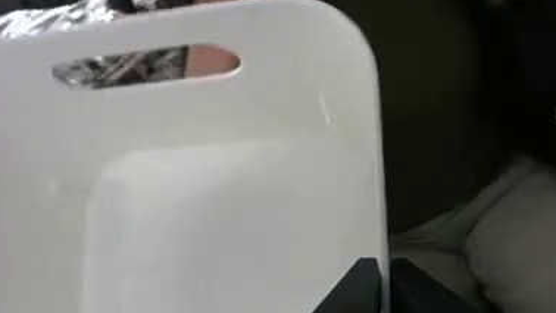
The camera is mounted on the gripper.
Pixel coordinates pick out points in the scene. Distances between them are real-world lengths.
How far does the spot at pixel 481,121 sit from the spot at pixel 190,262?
20.4 in

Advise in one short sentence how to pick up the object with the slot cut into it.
Grip it through the slot near its edge and keep it level as you lift.

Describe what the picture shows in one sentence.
A white plastic tray or board with rounded corners and a handle slot fills much of the view, with shiny silvery material behind it and a dark area with pale fabric to the right.

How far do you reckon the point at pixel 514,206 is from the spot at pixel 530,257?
3.1 in

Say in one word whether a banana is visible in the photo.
No

